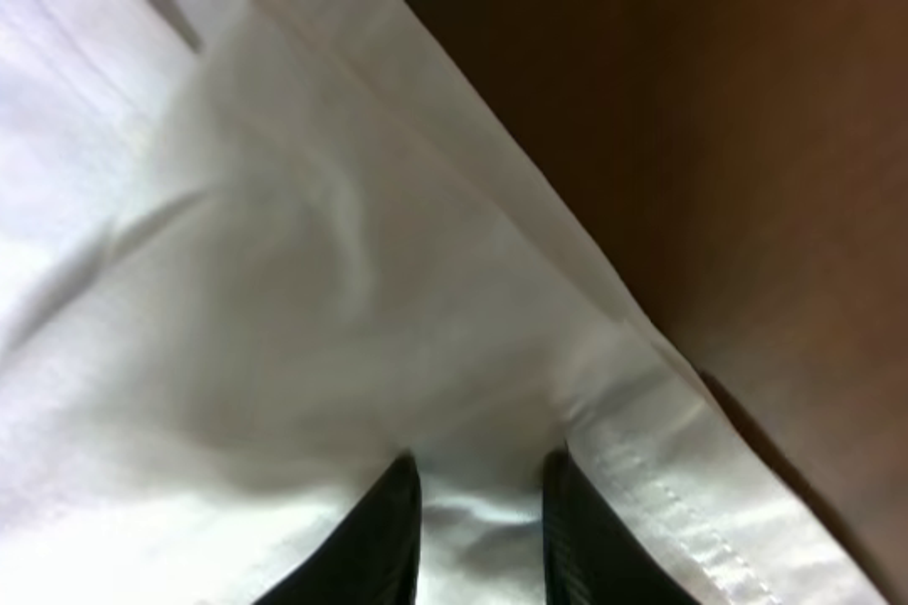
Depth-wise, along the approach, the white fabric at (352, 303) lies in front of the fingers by 0.9 centimetres.
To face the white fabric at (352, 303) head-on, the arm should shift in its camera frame up.
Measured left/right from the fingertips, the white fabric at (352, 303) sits 2.2 centimetres left.
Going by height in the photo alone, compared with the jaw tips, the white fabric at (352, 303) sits higher.
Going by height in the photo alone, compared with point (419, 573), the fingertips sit higher.
